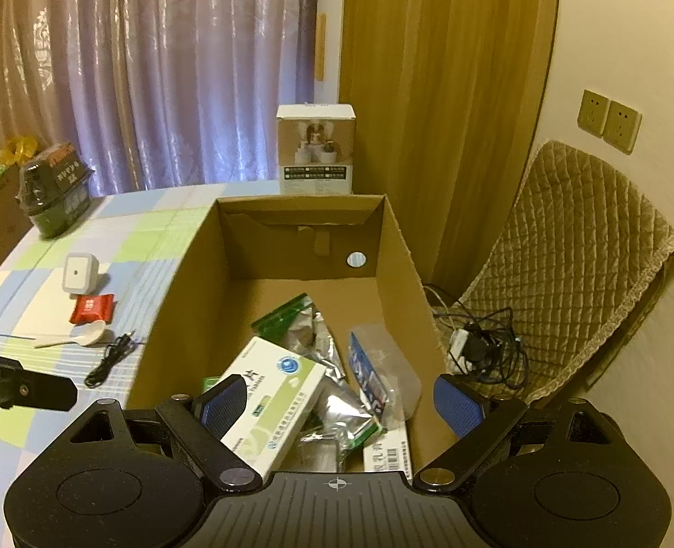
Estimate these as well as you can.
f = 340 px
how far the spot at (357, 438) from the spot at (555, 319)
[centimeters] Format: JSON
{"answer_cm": 54.4}
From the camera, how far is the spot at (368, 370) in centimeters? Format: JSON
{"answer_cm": 27.7}
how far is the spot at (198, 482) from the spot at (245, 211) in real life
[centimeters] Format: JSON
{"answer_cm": 38.3}
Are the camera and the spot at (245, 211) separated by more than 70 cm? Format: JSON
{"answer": false}
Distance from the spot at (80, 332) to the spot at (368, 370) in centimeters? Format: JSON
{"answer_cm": 39.9}
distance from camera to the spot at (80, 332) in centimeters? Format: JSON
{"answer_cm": 37.7}
